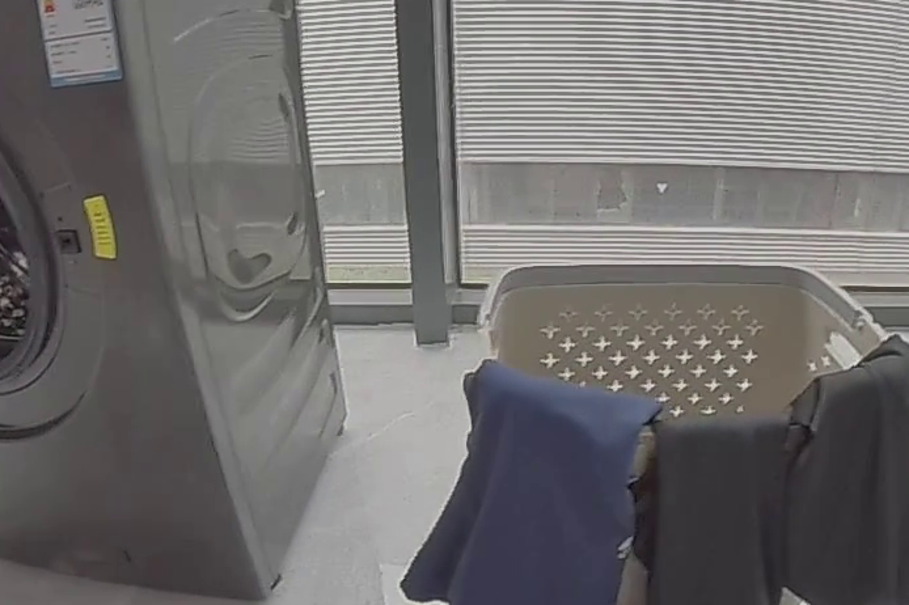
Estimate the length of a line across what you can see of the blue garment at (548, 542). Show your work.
Real size ≈ 16.2 cm
Endpoints: (439, 517), (622, 560)
Size in pixels = √((622 − 439)² + (560 − 517)²) = 188 px
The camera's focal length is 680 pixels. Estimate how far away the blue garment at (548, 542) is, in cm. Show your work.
Distance = focal length × real size / size in pixels = 680 × 16.2 / 188 = 58.6 cm
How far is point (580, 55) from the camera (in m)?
1.199
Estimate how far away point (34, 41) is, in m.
0.444
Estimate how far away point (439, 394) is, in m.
1.146
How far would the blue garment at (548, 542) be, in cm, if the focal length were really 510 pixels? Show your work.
Distance = focal length × real size / size in pixels = 510 × 16.2 / 188 = 43.9 cm
